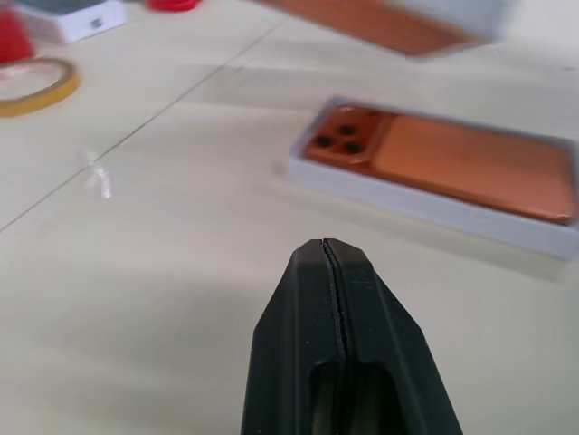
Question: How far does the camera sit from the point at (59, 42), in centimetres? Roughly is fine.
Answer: 44 centimetres

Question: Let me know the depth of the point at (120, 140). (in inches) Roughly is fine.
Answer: 11 inches

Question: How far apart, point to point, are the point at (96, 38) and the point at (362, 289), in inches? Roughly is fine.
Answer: 21 inches

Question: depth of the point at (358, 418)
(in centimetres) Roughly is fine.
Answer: 6 centimetres

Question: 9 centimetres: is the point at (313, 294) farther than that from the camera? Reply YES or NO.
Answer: NO

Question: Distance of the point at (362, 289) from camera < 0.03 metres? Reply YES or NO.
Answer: NO

